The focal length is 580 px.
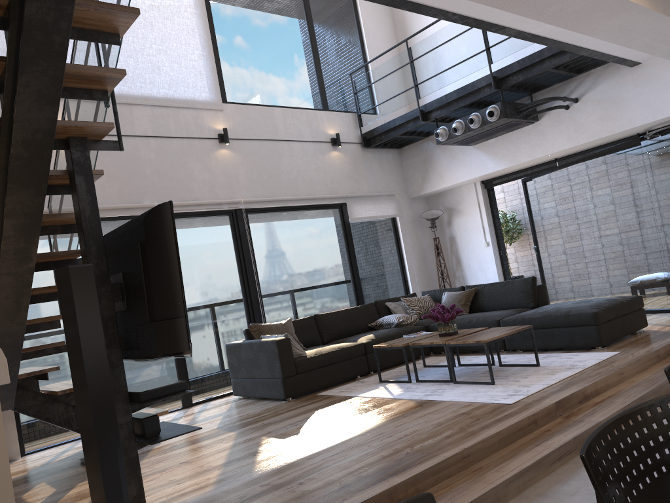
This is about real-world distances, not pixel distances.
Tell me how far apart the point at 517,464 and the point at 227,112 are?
521cm

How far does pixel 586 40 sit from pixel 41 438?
590 centimetres

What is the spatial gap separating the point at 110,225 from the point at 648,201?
5.96 meters

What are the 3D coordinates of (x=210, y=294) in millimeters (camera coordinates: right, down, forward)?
(-1376, 375, 6405)

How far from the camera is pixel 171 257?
2.79 meters

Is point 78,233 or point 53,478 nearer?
point 78,233

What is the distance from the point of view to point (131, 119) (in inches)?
238

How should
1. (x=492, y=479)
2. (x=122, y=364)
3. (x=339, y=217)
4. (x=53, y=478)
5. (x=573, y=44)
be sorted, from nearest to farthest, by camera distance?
1. (x=492, y=479)
2. (x=122, y=364)
3. (x=53, y=478)
4. (x=573, y=44)
5. (x=339, y=217)

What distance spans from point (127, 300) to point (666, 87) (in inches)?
218

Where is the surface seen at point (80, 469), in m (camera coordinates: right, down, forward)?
(-1.81, 1.49, 4.14)

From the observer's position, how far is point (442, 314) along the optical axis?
200 inches

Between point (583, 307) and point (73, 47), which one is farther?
point (583, 307)

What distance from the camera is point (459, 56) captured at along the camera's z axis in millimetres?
6756

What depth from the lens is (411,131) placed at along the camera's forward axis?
7.78m

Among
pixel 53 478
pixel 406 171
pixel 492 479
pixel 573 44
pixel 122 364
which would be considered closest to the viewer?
pixel 492 479

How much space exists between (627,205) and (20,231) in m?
6.53

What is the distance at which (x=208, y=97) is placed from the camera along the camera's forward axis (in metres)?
6.65

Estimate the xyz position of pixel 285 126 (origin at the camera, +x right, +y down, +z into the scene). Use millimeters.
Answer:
(-623, -1693, 7316)

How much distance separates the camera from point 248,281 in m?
6.68

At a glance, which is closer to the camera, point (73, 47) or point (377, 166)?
point (73, 47)

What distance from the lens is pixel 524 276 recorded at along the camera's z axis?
11300 mm

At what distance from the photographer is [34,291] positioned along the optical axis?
3.70 metres

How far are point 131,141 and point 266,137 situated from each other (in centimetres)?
170
